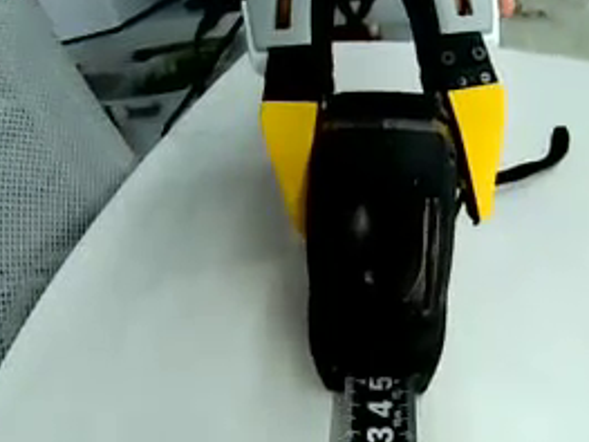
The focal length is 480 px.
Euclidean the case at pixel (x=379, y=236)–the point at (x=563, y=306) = 4.1 inches.
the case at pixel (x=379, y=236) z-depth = 5.2 inches.
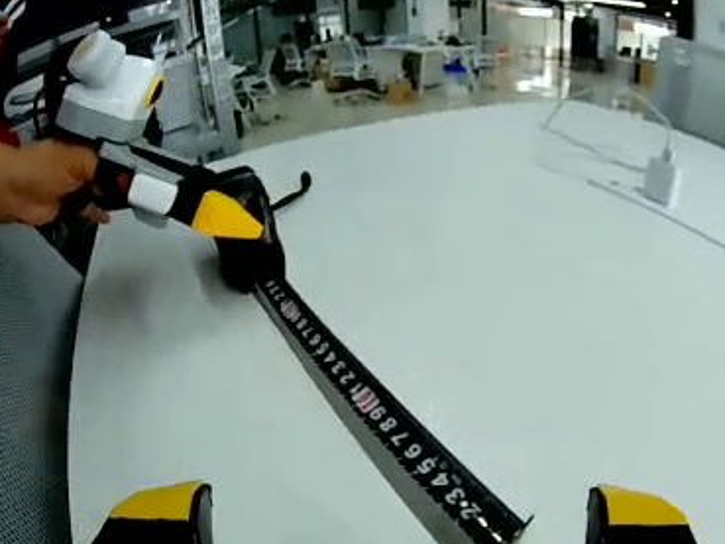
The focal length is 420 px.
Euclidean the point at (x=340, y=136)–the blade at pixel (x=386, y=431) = 22.3 inches.
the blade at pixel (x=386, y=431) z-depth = 7.5 inches.
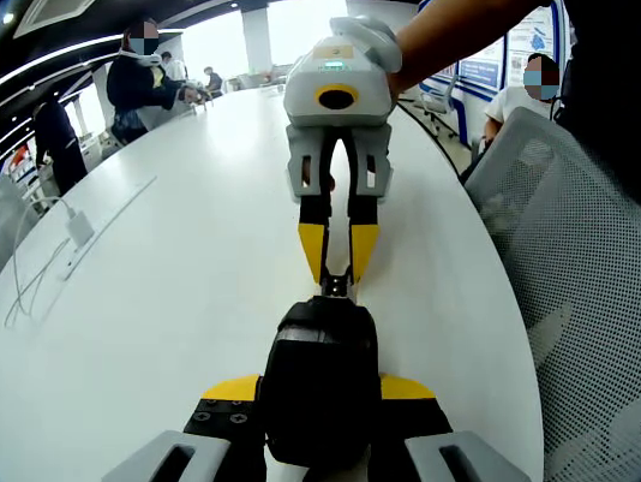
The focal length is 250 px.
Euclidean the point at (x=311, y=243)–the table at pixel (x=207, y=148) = 19.7 inches.
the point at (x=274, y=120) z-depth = 27.2 inches.
